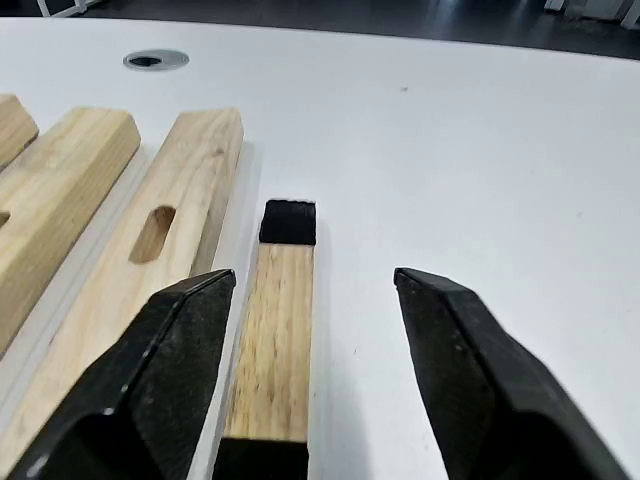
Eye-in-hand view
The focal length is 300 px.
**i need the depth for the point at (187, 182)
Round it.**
17 centimeters

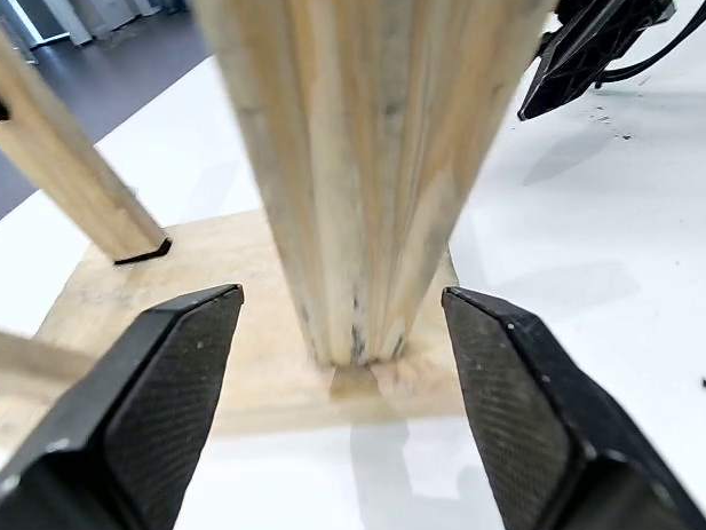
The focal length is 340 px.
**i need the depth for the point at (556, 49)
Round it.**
17 centimeters

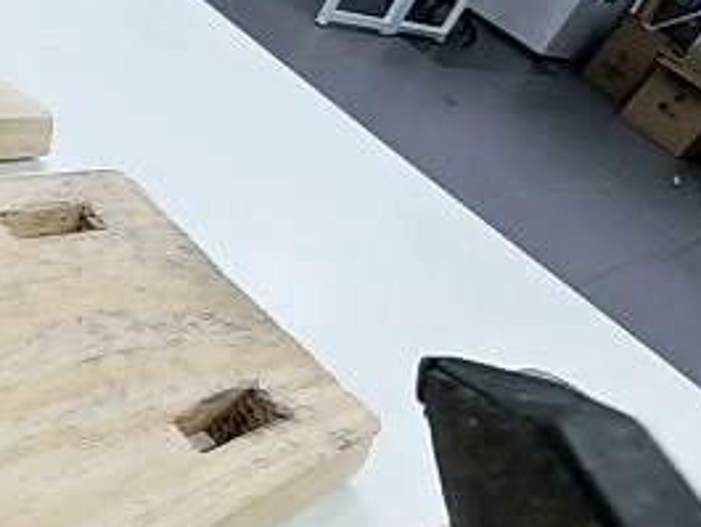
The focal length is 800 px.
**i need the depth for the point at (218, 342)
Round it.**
23 centimeters

